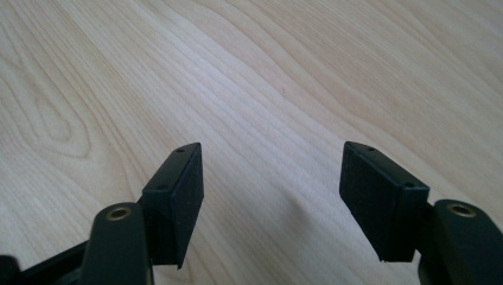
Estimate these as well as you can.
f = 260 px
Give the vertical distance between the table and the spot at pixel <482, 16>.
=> Relative to the table, the height of the spot at pixel <482, 16> is 0.0 centimetres.
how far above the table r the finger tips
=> The fingertips are 2.3 centimetres off the table.
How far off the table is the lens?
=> The lens's height over the table is 12.7 centimetres.
